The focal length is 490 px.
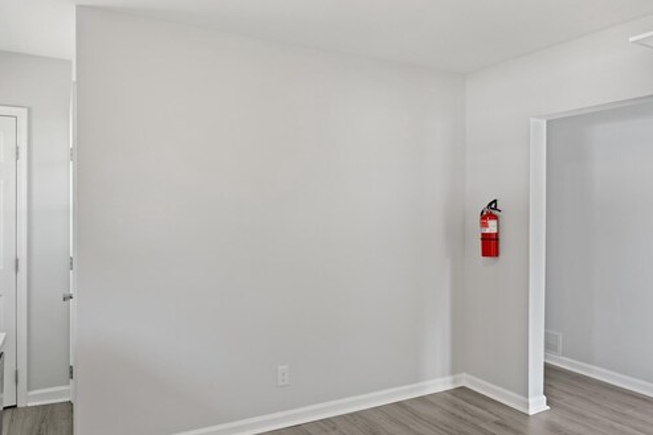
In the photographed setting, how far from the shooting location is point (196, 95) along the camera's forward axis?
2964 millimetres

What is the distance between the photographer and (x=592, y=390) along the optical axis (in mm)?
4024

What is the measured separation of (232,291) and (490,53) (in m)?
2.45

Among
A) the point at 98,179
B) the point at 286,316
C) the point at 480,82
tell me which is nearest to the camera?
the point at 98,179

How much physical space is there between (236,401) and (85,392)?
905mm

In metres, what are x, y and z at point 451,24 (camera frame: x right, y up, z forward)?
(0.75, 1.16, 2.99)

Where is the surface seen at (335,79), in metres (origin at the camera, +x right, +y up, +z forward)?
(0.06, 0.97, 3.48)

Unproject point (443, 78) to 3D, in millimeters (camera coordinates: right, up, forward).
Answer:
(928, 1114, 3988)

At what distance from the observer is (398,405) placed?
145 inches

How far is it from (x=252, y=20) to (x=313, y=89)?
677mm

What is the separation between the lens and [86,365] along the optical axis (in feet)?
8.77

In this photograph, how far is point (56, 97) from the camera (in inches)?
139

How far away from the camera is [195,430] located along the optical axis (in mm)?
2985

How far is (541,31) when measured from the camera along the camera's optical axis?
3.11m

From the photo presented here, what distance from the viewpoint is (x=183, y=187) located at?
9.64ft

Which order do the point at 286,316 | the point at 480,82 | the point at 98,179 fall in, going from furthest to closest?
the point at 480,82
the point at 286,316
the point at 98,179

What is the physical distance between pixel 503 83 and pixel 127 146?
2.72m

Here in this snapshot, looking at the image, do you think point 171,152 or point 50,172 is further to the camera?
point 50,172

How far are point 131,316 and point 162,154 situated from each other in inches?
37.8

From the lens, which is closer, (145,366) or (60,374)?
(145,366)

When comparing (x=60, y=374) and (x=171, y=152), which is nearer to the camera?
(x=171, y=152)

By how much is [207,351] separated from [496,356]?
219cm

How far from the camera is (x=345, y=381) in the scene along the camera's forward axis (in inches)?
140
